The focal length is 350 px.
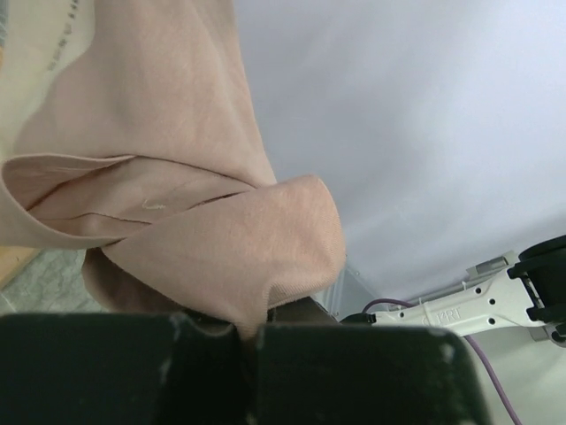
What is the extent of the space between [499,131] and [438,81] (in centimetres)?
14.1

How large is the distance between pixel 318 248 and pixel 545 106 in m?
0.64

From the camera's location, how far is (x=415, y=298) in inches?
34.17

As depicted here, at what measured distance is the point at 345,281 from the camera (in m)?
0.77

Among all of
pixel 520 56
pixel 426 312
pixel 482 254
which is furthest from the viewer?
pixel 482 254

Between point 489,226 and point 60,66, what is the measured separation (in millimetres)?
767

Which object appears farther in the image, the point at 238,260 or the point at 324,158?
the point at 324,158

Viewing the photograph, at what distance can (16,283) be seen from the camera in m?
0.33

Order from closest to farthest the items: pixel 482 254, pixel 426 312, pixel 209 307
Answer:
1. pixel 209 307
2. pixel 426 312
3. pixel 482 254

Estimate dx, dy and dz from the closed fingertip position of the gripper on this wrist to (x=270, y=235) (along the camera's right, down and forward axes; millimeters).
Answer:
(3, -13, -63)

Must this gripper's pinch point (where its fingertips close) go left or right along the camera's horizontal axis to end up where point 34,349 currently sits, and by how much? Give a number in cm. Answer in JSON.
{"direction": "left", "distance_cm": 1.7}

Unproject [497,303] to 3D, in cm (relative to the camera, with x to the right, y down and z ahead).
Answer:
(24.5, 10.0, 38.9)

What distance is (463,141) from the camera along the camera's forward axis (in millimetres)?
602

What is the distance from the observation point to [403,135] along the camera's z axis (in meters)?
0.62

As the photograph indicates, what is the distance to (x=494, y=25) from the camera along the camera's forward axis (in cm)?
48.8

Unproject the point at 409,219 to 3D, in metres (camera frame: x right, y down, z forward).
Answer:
(0.268, 0.009, 0.727)

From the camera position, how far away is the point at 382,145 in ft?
2.09

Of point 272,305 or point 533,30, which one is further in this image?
point 533,30

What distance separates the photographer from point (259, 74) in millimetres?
605

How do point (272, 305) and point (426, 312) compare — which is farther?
point (426, 312)

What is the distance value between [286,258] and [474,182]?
2.203ft

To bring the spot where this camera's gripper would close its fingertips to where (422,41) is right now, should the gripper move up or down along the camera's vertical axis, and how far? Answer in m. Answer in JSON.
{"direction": "up", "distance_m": 0.281}

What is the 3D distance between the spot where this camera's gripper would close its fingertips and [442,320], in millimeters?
365

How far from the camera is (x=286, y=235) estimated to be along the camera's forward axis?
0.09 metres

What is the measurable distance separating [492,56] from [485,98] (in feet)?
0.21

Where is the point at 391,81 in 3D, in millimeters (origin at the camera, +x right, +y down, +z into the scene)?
(180, -220, 566)

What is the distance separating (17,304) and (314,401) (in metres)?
0.40
